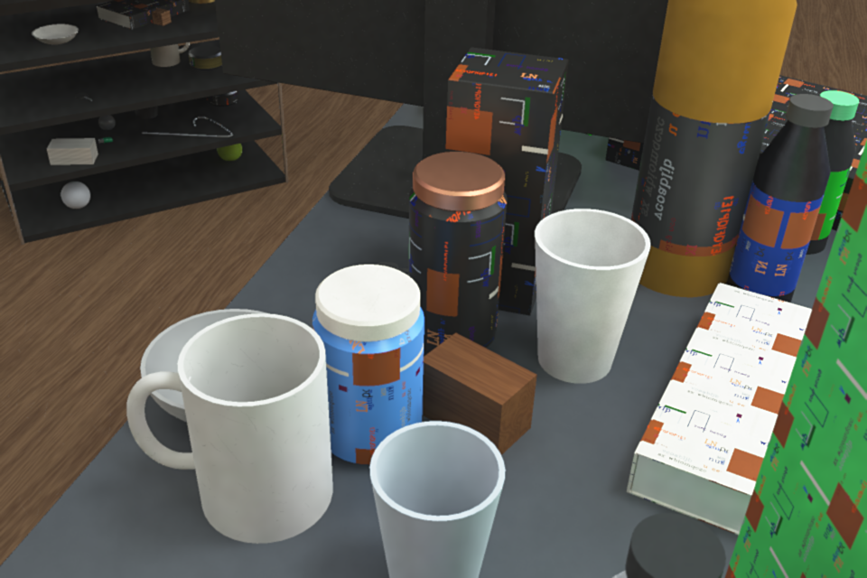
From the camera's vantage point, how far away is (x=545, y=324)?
64.4 cm

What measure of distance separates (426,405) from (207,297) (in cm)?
145.8

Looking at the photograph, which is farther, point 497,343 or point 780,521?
point 497,343

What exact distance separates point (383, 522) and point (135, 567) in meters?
0.159

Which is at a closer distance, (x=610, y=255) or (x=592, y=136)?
(x=610, y=255)

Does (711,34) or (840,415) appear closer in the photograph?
(840,415)

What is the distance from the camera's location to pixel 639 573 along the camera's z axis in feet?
0.956

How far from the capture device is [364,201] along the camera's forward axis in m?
0.851

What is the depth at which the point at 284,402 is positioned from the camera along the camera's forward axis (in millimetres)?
483

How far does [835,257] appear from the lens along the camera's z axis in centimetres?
34.3

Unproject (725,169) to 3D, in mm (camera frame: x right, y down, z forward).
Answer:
(219, -90, 686)

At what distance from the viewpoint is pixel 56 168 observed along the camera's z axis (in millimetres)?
2136

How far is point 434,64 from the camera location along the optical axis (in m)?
0.811

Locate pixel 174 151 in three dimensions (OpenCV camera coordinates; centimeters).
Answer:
(-62.8, -33.4, 222.4)

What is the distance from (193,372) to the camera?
525 mm

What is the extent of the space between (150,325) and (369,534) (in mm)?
1473

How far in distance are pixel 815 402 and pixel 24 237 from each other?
82.93 inches
